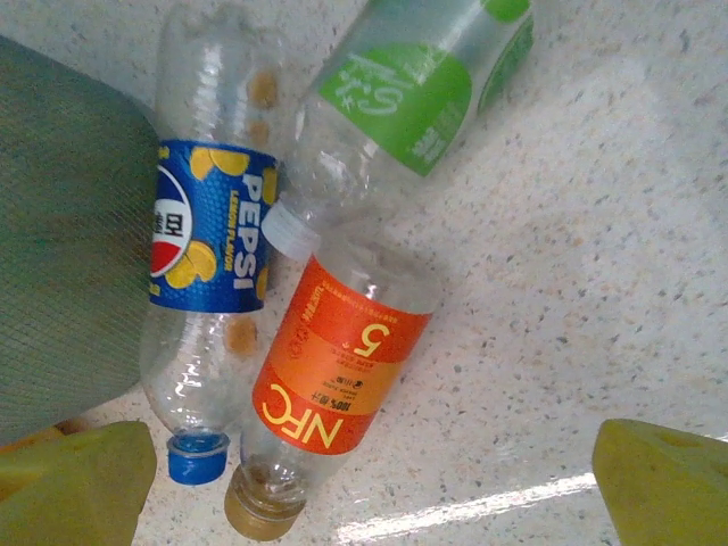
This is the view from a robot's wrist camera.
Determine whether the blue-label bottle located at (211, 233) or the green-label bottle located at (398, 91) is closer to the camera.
the green-label bottle

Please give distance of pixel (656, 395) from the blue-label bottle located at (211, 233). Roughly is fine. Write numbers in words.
twenty-one centimetres

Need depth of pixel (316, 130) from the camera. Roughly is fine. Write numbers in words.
eighteen centimetres

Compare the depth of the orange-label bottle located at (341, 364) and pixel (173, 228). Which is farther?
pixel (173, 228)

